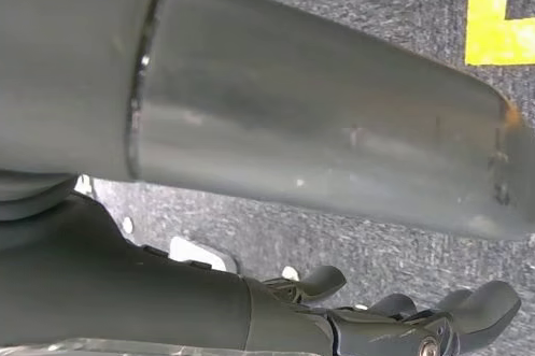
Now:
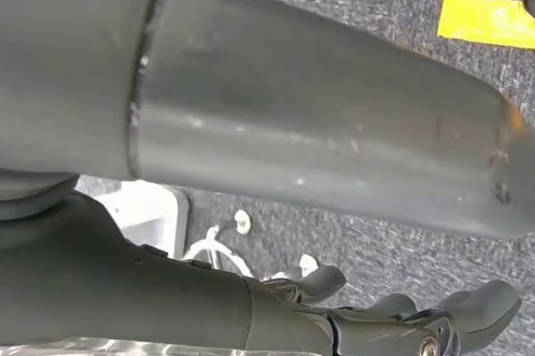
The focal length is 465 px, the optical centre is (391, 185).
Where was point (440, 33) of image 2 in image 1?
[468, 62]
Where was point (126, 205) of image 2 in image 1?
hidden
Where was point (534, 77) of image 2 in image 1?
out of view
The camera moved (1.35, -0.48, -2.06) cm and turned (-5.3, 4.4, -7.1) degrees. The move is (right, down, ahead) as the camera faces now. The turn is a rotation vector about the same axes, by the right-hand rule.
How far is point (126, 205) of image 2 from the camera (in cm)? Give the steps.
Match in image 1: hidden, so can't triangulate
Depth ≈ 110.3 cm
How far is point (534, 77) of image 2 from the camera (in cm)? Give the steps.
Match in image 1: out of view, so can't triangulate
Depth ≈ 62.3 cm
